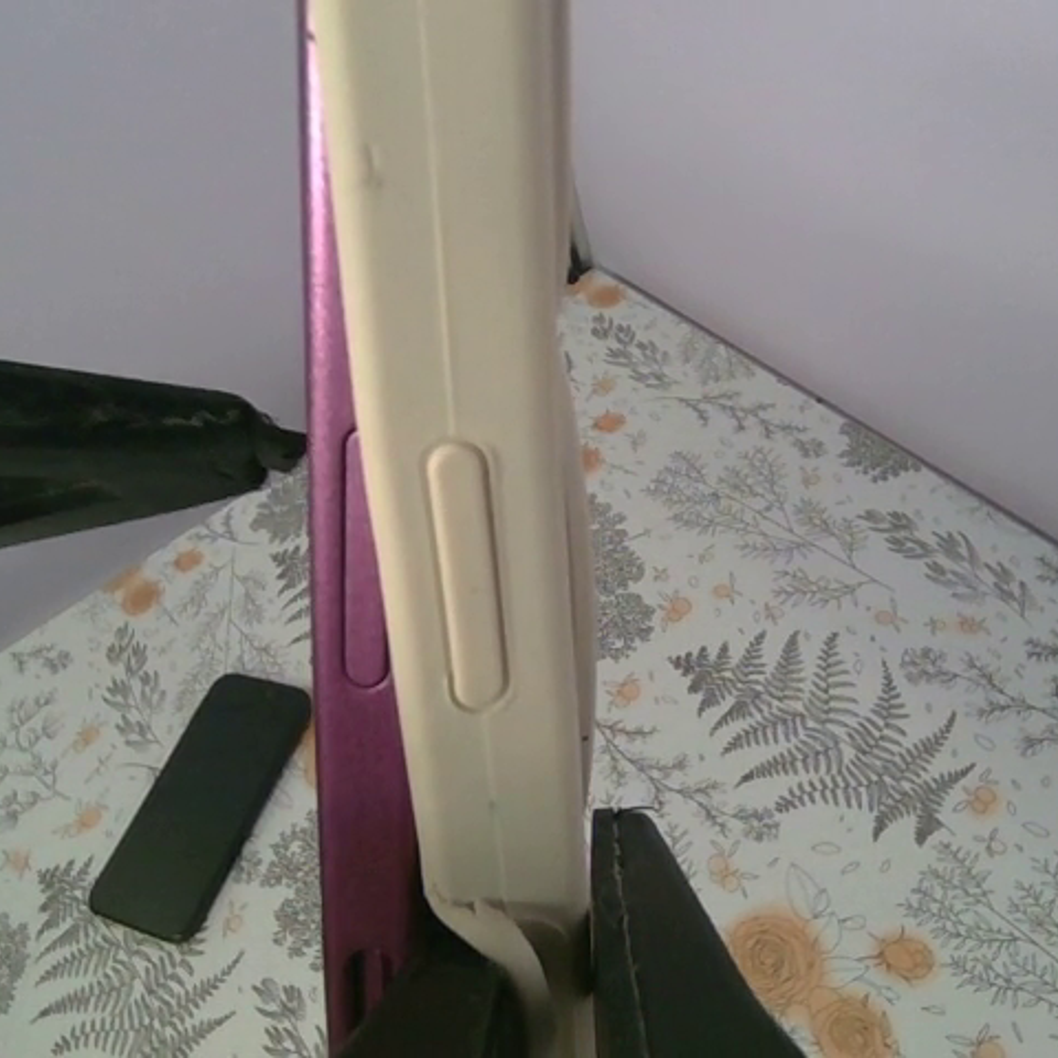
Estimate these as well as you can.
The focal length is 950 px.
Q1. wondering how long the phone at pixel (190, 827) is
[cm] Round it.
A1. I make the phone at pixel (190, 827) about 15 centimetres.

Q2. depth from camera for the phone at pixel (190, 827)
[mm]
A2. The phone at pixel (190, 827) sits about 512 millimetres away.

